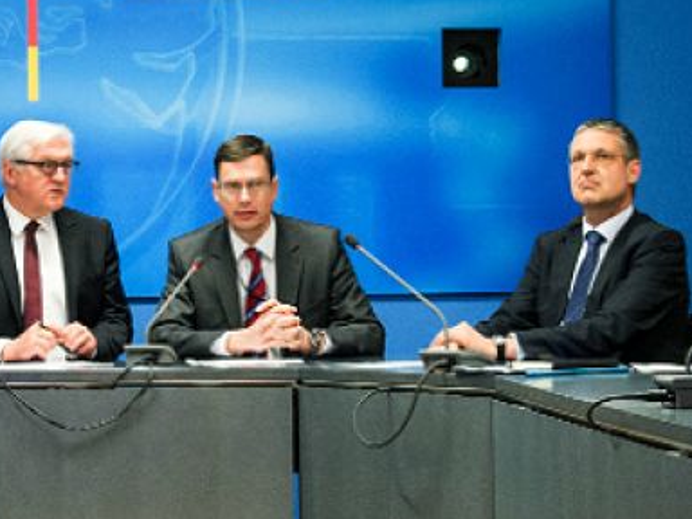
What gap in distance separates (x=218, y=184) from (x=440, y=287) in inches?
41.2

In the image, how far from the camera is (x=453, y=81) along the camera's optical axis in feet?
17.3

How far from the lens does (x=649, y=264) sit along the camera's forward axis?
164 inches

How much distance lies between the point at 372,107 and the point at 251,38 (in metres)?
0.46

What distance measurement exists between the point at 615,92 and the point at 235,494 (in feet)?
7.35

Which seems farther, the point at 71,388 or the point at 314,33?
the point at 314,33

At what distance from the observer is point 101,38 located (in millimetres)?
5084

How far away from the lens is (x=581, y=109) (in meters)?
5.32

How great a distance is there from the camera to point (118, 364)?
395 centimetres

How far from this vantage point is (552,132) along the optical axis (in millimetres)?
5301

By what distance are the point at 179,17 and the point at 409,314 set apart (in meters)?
1.26

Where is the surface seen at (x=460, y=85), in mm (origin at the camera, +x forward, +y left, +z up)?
(5268, -375, 577)

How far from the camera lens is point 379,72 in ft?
17.2

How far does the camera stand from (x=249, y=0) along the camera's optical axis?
17.0 feet

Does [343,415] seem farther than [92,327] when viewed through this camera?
No

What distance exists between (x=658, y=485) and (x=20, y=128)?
8.58 feet

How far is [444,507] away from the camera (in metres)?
3.50

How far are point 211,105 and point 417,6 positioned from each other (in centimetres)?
76

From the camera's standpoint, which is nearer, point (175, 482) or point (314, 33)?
point (175, 482)

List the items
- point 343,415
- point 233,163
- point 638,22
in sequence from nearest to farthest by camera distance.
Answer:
point 343,415 → point 233,163 → point 638,22

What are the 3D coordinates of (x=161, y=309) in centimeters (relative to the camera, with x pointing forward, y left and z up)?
(427, 51, -14)

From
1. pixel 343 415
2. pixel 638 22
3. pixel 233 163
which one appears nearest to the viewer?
pixel 343 415

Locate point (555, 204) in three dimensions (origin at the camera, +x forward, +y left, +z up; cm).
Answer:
(530, -69, 18)
